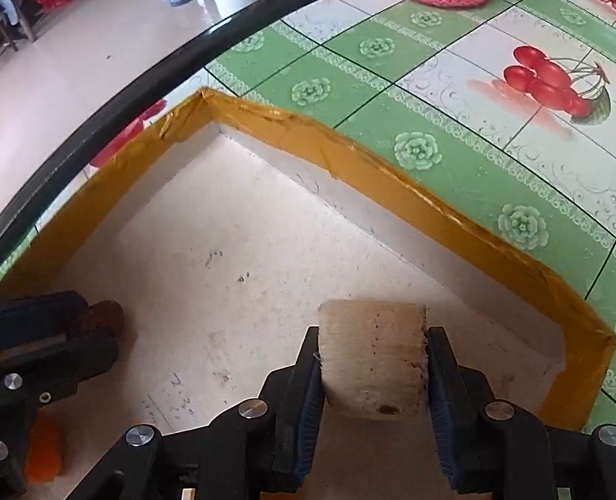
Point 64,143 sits 20.2 centimetres from the camera.
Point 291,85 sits 19.3 centimetres from the camera.
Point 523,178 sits 14.5 centimetres from the camera.
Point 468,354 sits 11.9 centimetres from the camera.
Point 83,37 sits 189.3 centimetres from the camera.
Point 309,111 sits 18.1 centimetres from the camera.
